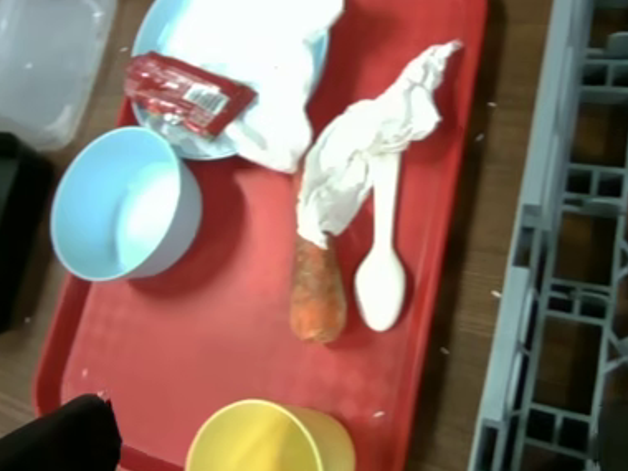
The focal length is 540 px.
The yellow cup sits 0.243 meters from the gripper's fingertips.
The white spoon sits 0.255 meters from the gripper's fingertips.
The red tray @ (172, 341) sits 0.336 meters from the gripper's fingertips.
The carrot sits 0.237 meters from the gripper's fingertips.
